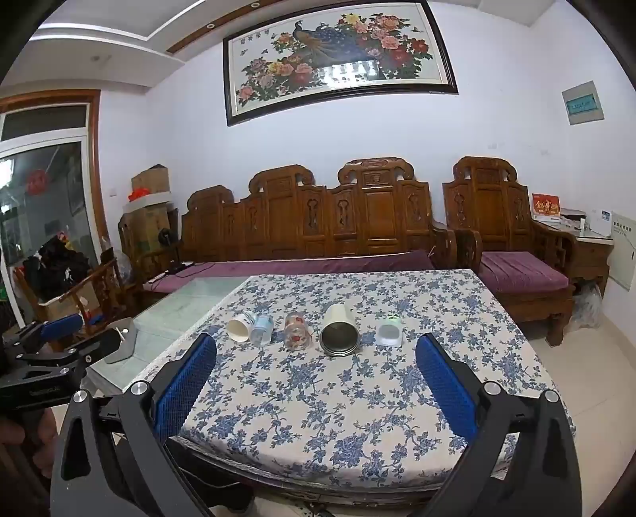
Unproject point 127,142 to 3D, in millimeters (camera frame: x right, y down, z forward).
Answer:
(-2058, -1364, 1797)

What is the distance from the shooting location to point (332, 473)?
0.274m

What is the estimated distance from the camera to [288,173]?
171.4 centimetres

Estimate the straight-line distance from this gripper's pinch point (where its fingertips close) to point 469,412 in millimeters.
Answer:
86

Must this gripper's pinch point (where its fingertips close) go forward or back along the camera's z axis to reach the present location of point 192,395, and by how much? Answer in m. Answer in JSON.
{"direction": "back", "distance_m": 0.045}

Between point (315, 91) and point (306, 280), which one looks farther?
point (315, 91)

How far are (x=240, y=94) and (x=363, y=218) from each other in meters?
1.471

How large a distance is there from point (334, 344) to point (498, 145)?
70.10 inches

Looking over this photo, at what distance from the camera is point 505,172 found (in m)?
1.253

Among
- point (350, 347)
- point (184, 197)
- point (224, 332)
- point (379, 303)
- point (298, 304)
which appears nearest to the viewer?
point (350, 347)

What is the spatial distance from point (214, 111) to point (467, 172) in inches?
83.47

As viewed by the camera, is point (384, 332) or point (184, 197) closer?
point (384, 332)

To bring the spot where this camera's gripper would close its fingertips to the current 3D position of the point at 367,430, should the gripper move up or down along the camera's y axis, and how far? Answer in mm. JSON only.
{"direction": "down", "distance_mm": 232}

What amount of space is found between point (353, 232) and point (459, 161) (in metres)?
0.922

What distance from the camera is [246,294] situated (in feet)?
3.120

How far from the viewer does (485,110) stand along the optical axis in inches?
45.93

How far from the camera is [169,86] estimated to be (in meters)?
1.727

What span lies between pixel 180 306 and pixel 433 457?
101.4 centimetres

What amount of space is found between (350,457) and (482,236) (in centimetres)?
161.3

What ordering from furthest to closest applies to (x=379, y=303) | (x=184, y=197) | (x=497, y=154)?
(x=184, y=197), (x=497, y=154), (x=379, y=303)

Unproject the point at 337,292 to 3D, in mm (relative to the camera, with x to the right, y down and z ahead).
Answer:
(73, 86, 865)

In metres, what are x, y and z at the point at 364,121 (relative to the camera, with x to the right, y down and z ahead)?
(0.335, -1.031, 1.475)

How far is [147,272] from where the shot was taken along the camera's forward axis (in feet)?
5.501

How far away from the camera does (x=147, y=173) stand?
186.1 cm

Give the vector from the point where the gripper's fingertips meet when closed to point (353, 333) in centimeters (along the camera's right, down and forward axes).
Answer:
(8.1, 11.0, 40.2)

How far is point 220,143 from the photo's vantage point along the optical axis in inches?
71.02

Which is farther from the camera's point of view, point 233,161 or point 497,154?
point 233,161
